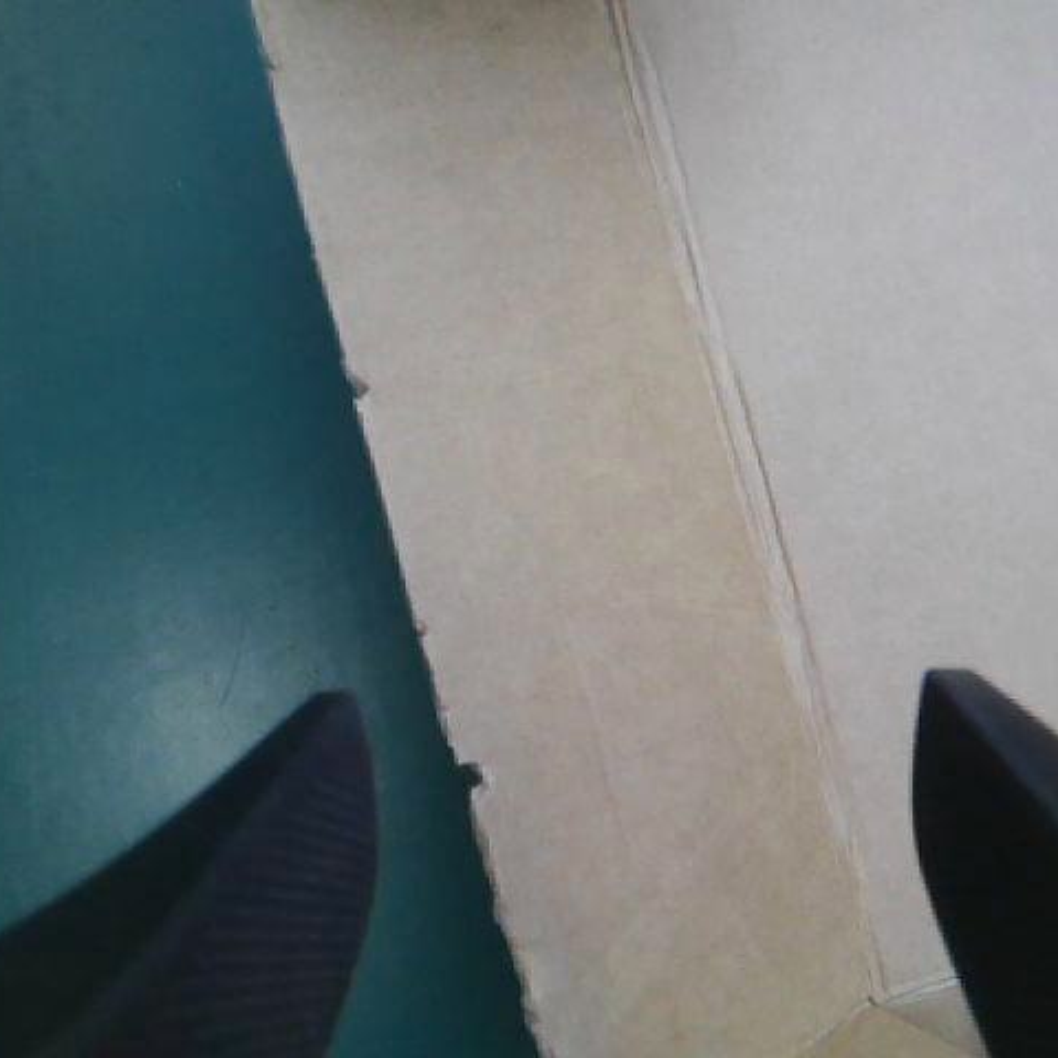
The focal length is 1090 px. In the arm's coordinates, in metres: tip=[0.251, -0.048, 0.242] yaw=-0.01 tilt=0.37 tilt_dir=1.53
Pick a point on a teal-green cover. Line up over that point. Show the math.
Teal-green cover: at (111, 439)
Spot straight below the gripper: (631, 612)
Gap right in the image ≈ -0.138 m
Gap up in the image ≈ 0.047 m
Image right, in the arm's axes = (cos(yaw), sin(yaw)) = (cos(-0.01), sin(-0.01)) = (1.000, -0.010)
Image up, in the arm's axes = (-sin(yaw), cos(yaw)) = (0.010, 1.000)
Move = gap right · image right + gap up · image up = -0.138 · (1.000, -0.010) + 0.047 · (0.010, 1.000) = (-0.138, 0.048) m
Target = tip + move = (0.251, -0.048) + (-0.138, 0.048) = (0.113, 0.000) m
Length of the move = √((-0.138)² + 0.048²) = 0.146 m
Lined up already (within 0.02 m)? 0.146 ≥ 0.02, so no
